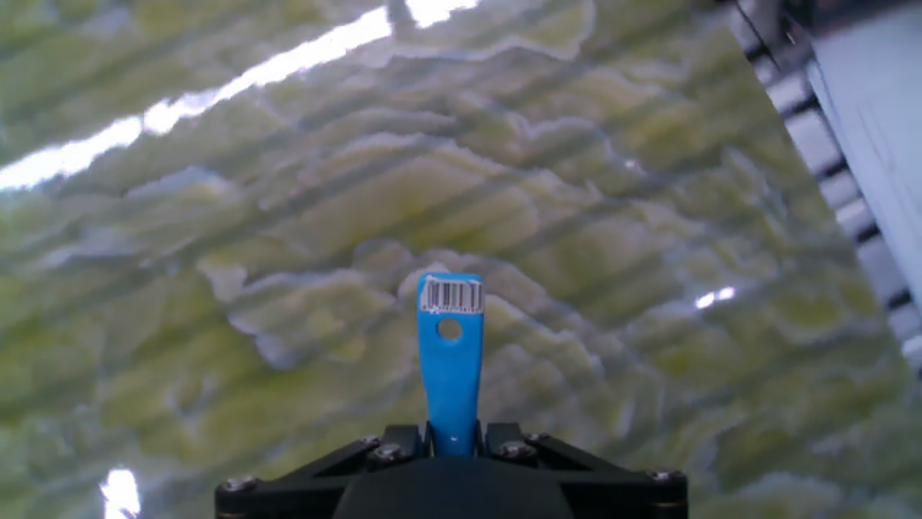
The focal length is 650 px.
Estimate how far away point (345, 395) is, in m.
0.359
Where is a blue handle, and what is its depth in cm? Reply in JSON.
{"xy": [450, 293], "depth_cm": 15.8}
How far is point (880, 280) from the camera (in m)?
0.368
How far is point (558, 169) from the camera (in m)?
0.375
